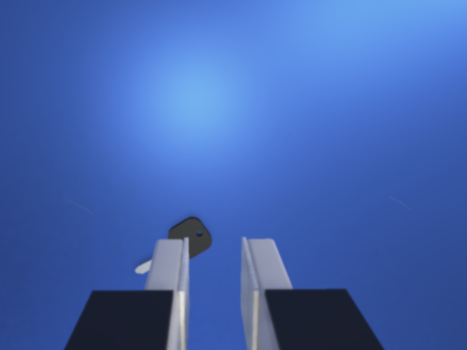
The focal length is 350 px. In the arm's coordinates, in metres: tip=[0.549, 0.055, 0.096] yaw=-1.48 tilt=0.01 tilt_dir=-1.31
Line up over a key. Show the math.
Key: at (181, 232)
Spot straight below the gripper: (208, 169)
Gap right in the image ≈ -0.017 m
Gap up in the image ≈ -0.040 m
Image right, in the arm's axes = (cos(yaw), sin(yaw)) = (cos(-1.48), sin(-1.48)) = (0.091, -0.996)
Image up, in the arm's axes = (-sin(yaw), cos(yaw)) = (0.996, 0.091)
Move = gap right × image right + gap up × image up = -0.017 × (0.091, -0.996) + (-0.040) × (0.996, 0.091) = (-0.041, 0.013) m
Target = tip + move = (0.549, 0.055) + (-0.041, 0.013) = (0.508, 0.068) m
Length of the move = √((-0.041)² + 0.013²) = 0.043 m
Lined up before the move (within 0.02 m)? 0.043 ≥ 0.02, so no
